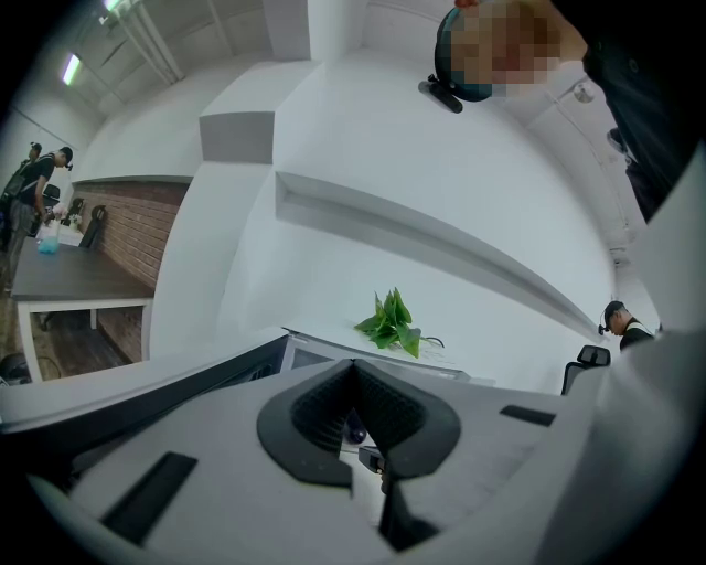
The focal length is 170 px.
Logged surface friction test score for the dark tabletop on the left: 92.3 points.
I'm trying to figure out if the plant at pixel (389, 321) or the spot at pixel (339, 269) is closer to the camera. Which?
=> the plant at pixel (389, 321)
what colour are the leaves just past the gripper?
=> Green
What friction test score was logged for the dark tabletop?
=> The logged score is 92.3 points.
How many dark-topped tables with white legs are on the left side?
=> There is one.
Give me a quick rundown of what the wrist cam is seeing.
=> Fisheye view of a white-walled room, with the dark gripper jaws at the bottom and a green leafy plant just beyond them. A dark-topped table stands by a brick wall section on the left. A few people in dark clothes and headgear are around the edges, one of them close at the top right with a blurred face.
